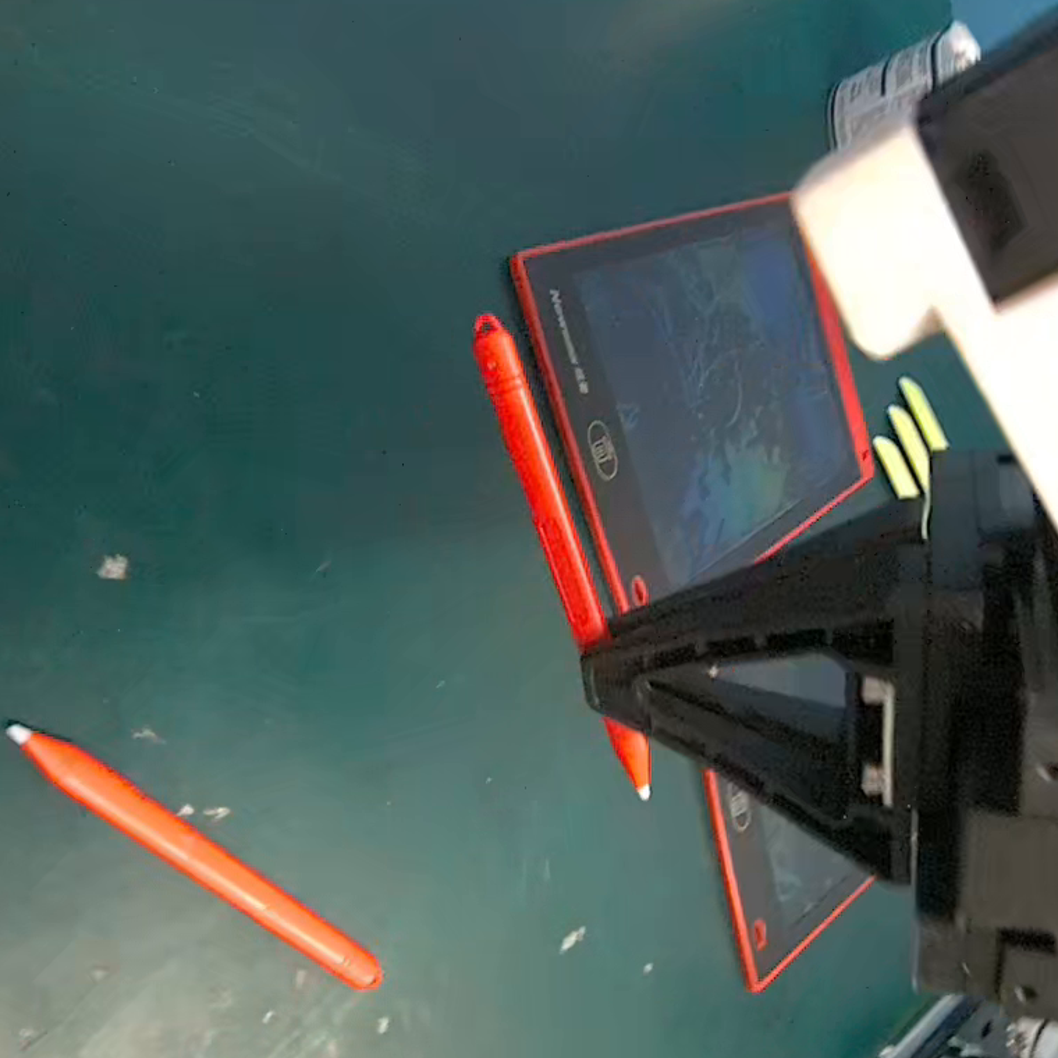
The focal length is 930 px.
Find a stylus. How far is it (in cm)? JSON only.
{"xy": [68, 764], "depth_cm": 21.1}
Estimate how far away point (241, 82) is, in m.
0.258
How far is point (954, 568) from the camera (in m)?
0.173
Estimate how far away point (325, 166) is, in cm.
27.4
